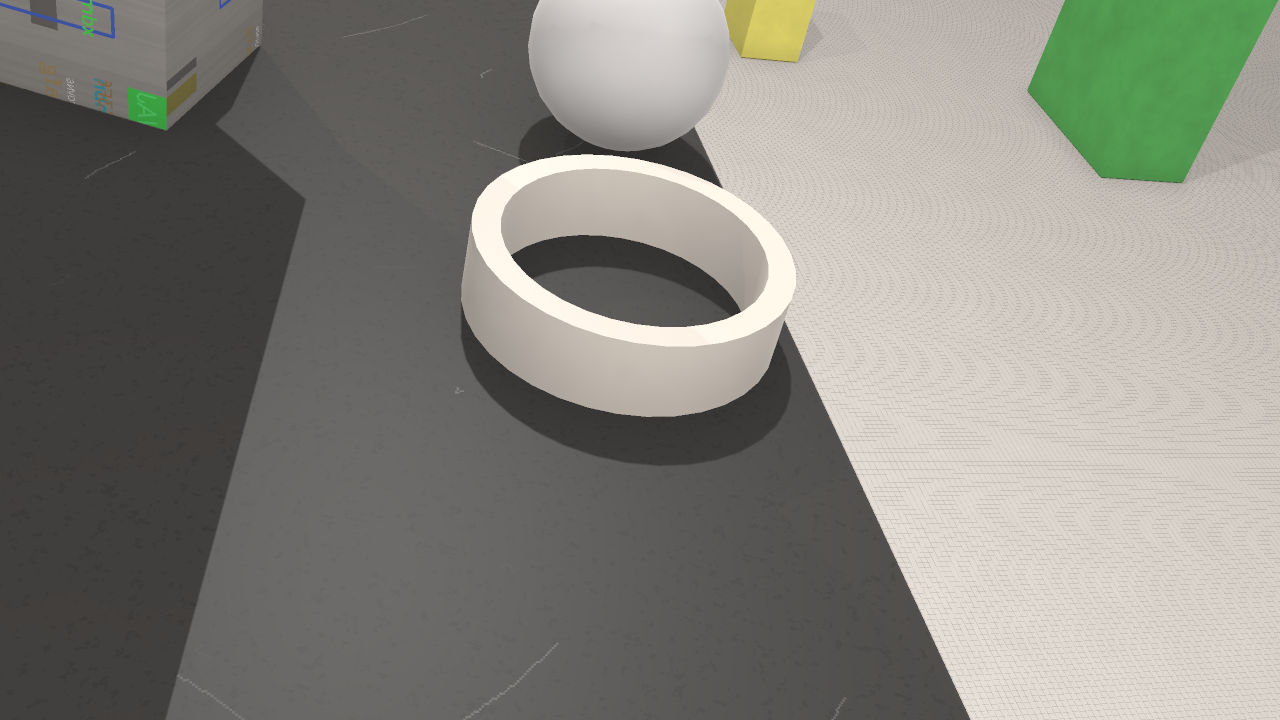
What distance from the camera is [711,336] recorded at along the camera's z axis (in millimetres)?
351

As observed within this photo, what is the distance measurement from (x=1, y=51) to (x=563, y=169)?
0.575 ft

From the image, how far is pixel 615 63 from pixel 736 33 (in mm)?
2369

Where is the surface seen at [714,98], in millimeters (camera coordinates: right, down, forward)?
(24, -86, 446)

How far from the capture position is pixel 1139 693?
5.162 feet

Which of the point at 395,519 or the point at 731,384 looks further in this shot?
the point at 731,384

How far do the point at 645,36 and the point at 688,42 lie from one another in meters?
0.015

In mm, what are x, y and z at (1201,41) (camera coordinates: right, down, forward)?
(1008, -572, 2440)

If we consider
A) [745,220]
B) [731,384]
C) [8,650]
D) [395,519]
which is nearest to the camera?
[8,650]

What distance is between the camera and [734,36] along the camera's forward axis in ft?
8.934

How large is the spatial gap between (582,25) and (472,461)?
0.158 meters

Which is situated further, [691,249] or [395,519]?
[691,249]

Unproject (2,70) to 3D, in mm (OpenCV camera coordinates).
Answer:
(-195, -89, 416)

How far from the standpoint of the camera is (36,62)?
41.2 centimetres

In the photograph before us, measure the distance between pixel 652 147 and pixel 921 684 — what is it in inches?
8.39

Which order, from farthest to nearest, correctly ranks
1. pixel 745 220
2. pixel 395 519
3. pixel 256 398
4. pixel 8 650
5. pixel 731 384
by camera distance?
pixel 745 220 > pixel 731 384 > pixel 256 398 > pixel 395 519 > pixel 8 650

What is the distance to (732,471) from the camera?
348mm

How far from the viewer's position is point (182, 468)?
12.23 inches

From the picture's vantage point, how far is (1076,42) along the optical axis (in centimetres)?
268.0

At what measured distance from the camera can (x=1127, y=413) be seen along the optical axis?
2.008 meters

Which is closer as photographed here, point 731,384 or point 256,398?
point 256,398

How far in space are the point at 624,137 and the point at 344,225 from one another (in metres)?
0.097

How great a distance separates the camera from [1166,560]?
1767 mm
